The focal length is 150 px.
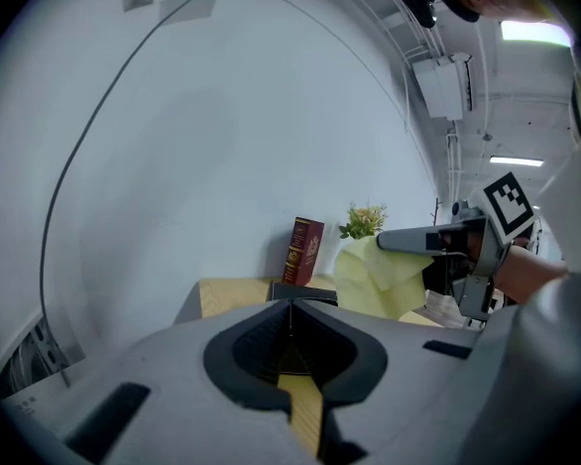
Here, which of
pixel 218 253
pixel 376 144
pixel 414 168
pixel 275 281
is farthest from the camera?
pixel 414 168

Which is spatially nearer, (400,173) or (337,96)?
(337,96)

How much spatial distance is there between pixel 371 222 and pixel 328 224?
175 millimetres

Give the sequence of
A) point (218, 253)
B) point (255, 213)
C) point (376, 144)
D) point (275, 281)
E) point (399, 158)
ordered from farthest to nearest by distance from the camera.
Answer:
1. point (399, 158)
2. point (376, 144)
3. point (275, 281)
4. point (255, 213)
5. point (218, 253)

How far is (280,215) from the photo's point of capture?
48.1 cm

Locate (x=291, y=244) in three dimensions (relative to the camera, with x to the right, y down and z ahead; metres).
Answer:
(0.004, 0.033, 0.410)

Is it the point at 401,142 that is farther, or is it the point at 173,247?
the point at 401,142

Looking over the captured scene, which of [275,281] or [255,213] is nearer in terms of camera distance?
[255,213]

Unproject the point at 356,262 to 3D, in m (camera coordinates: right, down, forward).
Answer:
(0.092, 0.042, 0.199)

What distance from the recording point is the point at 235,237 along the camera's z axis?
41.2 cm

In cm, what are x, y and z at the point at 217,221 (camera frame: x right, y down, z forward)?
(-19.6, -2.9, 37.7)

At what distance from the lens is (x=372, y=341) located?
51mm

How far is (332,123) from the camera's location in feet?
1.789

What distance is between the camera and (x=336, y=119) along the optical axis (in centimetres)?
55.4

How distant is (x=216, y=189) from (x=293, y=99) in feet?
1.404

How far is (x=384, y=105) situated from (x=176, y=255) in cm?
149.4

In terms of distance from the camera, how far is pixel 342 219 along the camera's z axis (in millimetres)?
663

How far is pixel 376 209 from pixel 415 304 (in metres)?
0.379

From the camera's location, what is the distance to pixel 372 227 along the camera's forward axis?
50.1cm

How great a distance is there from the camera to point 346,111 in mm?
583

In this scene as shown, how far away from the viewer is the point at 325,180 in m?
0.568

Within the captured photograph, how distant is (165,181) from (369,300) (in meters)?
0.476

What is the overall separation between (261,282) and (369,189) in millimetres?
730
